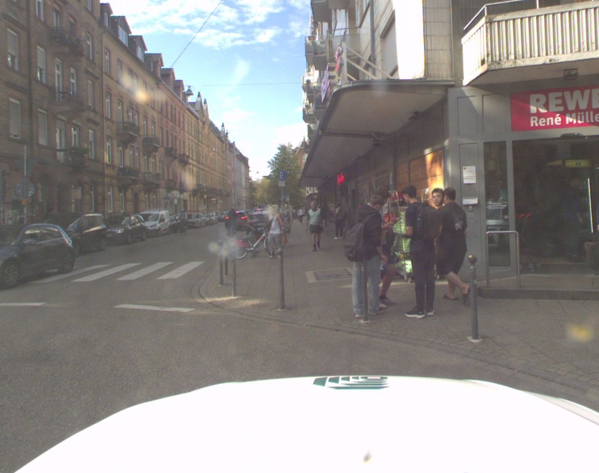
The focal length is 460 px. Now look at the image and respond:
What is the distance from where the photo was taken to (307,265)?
40.4 feet

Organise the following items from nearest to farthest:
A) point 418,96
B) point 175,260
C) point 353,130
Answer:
point 418,96
point 353,130
point 175,260

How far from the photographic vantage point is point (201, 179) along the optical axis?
72.7 meters

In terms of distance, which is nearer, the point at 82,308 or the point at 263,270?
the point at 82,308

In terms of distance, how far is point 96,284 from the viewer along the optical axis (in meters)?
11.1

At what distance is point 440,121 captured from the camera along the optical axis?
8303 millimetres

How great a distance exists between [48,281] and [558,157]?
13.5 metres

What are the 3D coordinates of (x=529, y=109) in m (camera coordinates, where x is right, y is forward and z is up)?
(3.98, 7.34, 2.15)

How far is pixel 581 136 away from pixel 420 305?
415cm

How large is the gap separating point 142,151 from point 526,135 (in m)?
41.3

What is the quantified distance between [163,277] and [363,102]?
21.8ft

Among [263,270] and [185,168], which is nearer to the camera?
[263,270]

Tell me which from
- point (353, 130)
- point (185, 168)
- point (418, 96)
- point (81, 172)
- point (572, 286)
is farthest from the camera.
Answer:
point (185, 168)

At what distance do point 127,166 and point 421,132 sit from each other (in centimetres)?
3451

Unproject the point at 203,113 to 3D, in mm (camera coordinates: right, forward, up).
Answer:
(-15107, 74277, 19680)

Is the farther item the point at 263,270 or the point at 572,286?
the point at 263,270

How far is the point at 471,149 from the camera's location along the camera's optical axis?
7.74m

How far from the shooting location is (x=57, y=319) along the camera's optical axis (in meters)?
7.33

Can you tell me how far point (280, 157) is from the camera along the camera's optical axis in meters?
78.9

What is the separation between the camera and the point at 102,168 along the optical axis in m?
34.6

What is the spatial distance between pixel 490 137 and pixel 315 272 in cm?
505

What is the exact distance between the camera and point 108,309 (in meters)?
8.03

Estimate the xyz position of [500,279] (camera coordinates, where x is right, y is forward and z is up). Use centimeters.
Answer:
(344, 753, -72)
